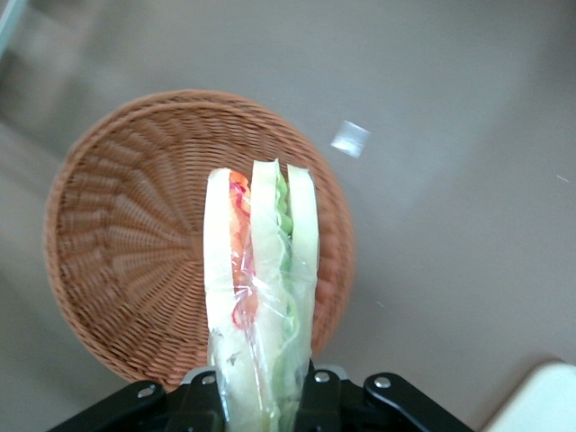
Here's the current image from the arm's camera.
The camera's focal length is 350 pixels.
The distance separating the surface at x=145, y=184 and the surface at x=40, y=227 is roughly 0.138 metres.
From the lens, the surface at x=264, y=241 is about 0.142 metres away.
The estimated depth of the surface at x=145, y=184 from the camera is 0.366 metres.
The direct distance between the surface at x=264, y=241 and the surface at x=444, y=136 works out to 0.287 metres.
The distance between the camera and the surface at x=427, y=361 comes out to 0.379 metres.
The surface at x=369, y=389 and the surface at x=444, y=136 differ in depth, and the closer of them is the surface at x=369, y=389.
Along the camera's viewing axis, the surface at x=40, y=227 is 0.390 metres out.
